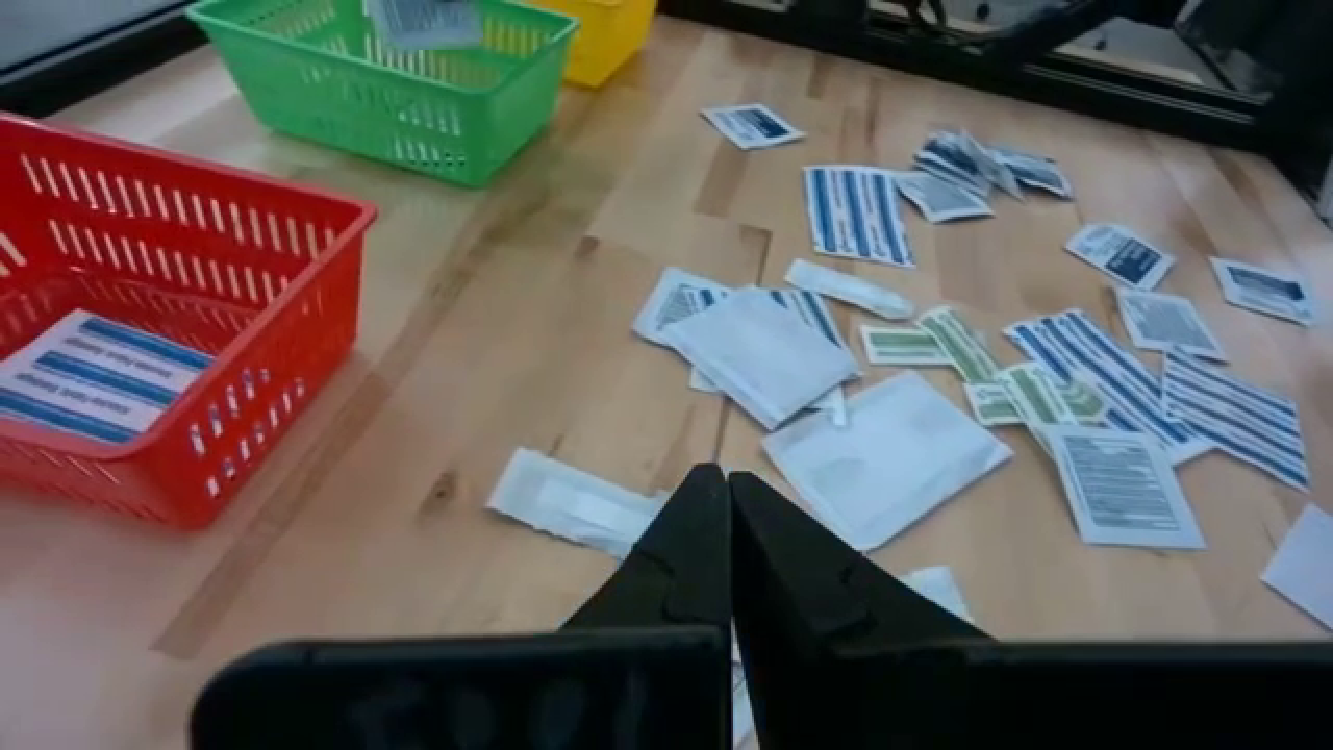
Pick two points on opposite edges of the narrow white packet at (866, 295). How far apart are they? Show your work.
Physical span ≈ 6.2 cm
Edge pixels: (787, 268), (913, 312)
Apparent span = √((913 − 787)² + (312 − 268)²) = 133 px
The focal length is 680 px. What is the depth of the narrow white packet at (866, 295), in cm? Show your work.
Depth = focal length × physical span ÷ apparent span = 680 × 6.2 ÷ 133 = 31.7 cm
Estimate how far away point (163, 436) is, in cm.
15.7
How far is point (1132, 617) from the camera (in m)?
0.22
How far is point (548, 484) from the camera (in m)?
0.22
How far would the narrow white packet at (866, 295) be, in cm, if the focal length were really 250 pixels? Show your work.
Depth = focal length × physical span ÷ apparent span = 250 × 6.2 ÷ 133 = 11.7 cm
